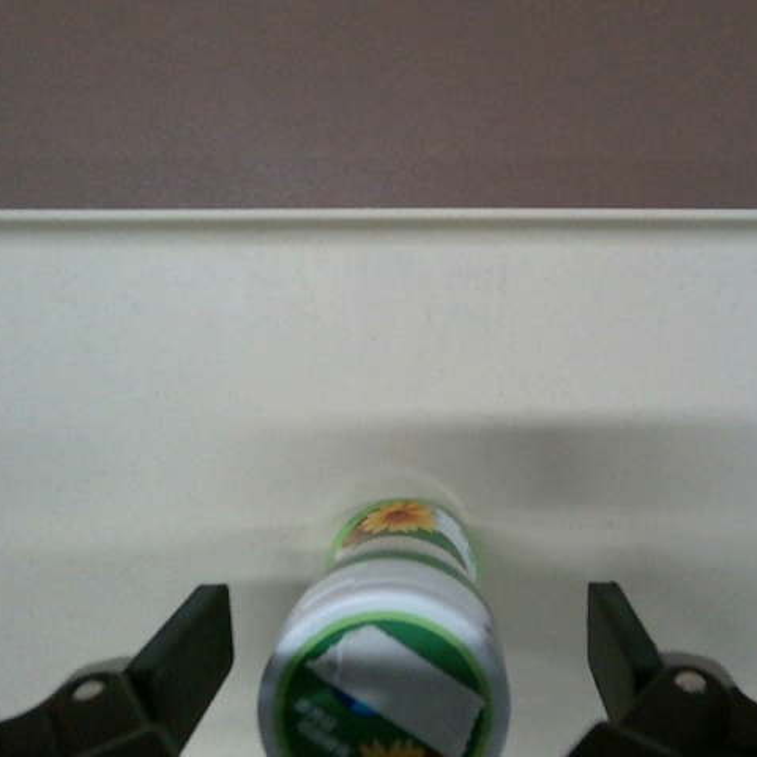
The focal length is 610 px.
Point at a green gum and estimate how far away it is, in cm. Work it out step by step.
Pixel: (388, 647)
Edge pixels: (283, 626), (494, 626)
Apparent span = 494 - 283 = 211 px
True span ≈ 4.6 cm
Distance = focal length * true span / apparent span = 610 * 4.6 / 211 = 13.3 cm
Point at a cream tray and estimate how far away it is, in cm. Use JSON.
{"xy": [570, 363], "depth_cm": 21.1}
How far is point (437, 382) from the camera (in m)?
0.210
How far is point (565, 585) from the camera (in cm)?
21.6
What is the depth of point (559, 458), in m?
0.213
